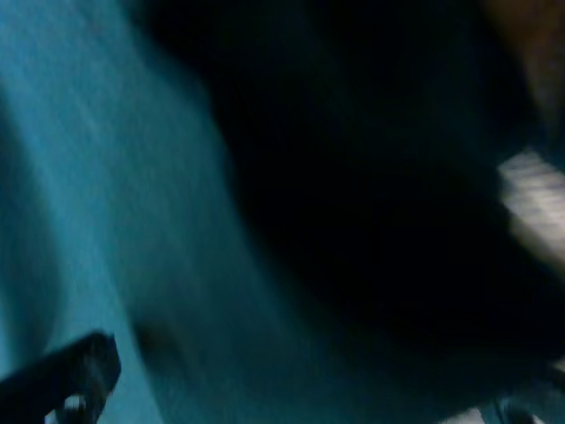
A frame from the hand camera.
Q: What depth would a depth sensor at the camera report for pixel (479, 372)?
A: 0.090 m
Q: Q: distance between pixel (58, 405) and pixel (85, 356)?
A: 0.010 m
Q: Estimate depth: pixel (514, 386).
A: 0.078 m
